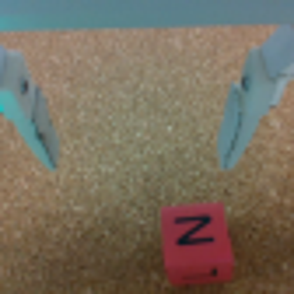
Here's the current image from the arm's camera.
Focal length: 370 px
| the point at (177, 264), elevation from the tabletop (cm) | 3.4 |
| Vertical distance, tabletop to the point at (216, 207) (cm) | 3.5 |
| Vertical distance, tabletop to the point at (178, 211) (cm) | 3.4 |
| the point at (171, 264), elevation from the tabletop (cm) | 3.4 |
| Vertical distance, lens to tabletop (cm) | 22.0 |
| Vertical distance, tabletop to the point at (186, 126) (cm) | 0.0 |
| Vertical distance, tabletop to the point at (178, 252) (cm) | 3.5 |
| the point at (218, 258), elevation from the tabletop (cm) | 3.4 |
